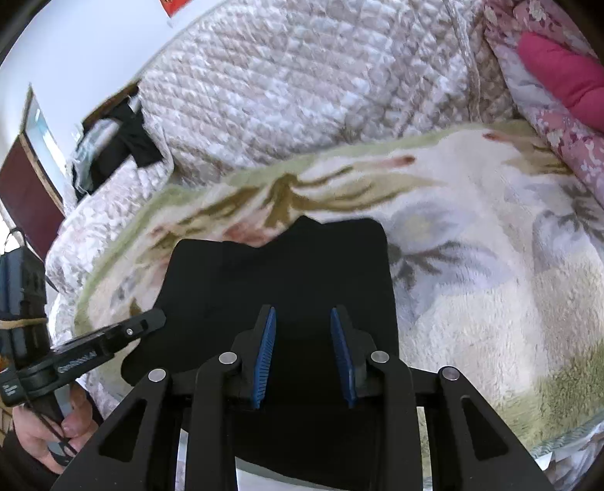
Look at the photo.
[request] Is the surface at [498, 301] further back in the scene than the surface at [195, 302]?
[reply] No
[request] Estimate the camera's range to the surface at [432, 187]. Report lengths in m. Number only.
[reply] 0.239
[request] distance from camera to the surface at [222, 124], in m? Number only.
[reply] 0.494
[request] Can you tell how far the surface at [236, 312] is from the camera, in m? Number only.
[reply] 0.167
